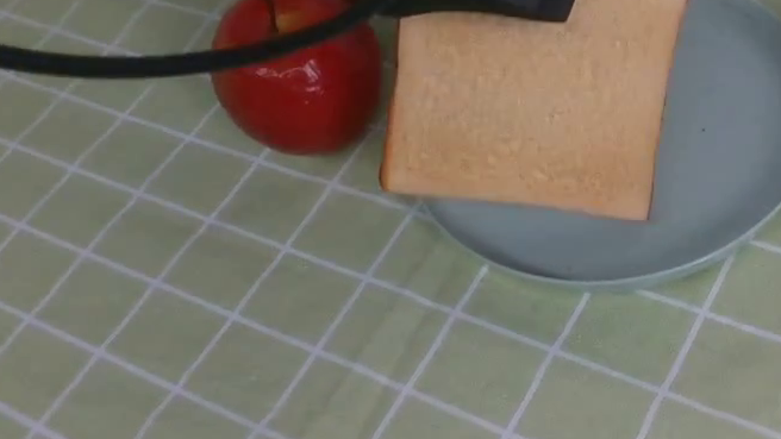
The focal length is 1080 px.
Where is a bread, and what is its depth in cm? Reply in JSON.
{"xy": [528, 96], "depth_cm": 39.8}
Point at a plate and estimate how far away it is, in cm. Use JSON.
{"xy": [744, 105], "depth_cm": 50.0}
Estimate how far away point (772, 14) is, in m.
0.511
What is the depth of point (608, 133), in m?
0.405
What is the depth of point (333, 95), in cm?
50.9
